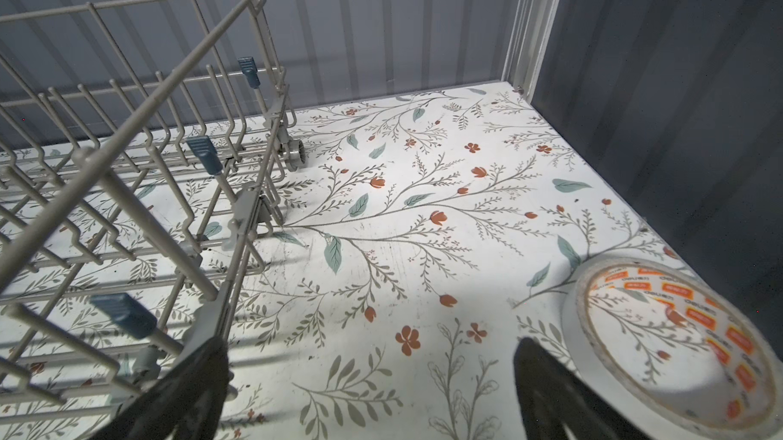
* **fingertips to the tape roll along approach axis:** 2.0 in.
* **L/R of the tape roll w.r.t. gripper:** Right.
